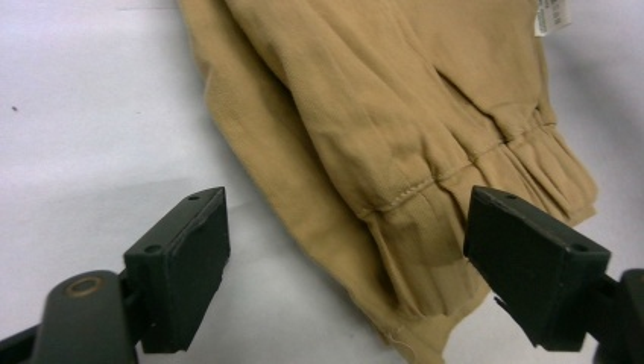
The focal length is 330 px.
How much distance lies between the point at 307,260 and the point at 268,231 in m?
0.017

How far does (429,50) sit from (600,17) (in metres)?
0.213

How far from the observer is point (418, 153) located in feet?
0.354

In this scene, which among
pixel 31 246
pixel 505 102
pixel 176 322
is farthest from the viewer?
pixel 505 102

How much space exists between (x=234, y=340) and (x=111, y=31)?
0.112m

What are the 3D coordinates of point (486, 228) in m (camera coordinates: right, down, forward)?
(0.041, 0.011, 0.082)

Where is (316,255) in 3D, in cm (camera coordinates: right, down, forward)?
(-0.2, 2.4, 10.7)

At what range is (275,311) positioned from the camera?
0.109 meters

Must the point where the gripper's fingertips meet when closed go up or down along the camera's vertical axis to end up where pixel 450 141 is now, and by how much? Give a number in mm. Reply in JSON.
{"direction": "up", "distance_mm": 22}

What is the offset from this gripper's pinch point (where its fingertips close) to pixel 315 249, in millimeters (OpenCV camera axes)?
(-12, 14, -7)

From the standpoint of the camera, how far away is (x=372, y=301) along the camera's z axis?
4.27 inches

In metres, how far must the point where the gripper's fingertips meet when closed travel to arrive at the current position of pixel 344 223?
0.007

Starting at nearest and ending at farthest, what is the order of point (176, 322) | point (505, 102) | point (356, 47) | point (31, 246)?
point (176, 322) < point (31, 246) < point (356, 47) < point (505, 102)

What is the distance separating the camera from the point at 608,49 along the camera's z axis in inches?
9.62

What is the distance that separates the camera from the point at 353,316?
4.63 inches

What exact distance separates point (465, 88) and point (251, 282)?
0.115 metres

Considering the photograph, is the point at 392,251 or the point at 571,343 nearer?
the point at 571,343

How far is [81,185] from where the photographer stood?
0.098m

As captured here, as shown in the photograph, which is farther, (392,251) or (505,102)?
(505,102)

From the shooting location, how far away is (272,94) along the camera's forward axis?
0.114 metres

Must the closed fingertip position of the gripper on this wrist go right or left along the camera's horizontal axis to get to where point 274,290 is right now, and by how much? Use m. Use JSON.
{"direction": "left", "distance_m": 0.026}

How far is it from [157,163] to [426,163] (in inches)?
3.47

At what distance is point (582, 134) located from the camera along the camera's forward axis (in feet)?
0.663

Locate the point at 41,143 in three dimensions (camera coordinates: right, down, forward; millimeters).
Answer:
(-83, -12, 97)

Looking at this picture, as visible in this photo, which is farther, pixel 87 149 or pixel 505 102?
pixel 505 102

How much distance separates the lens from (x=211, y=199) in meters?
0.083

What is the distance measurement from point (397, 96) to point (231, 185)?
2.55 inches
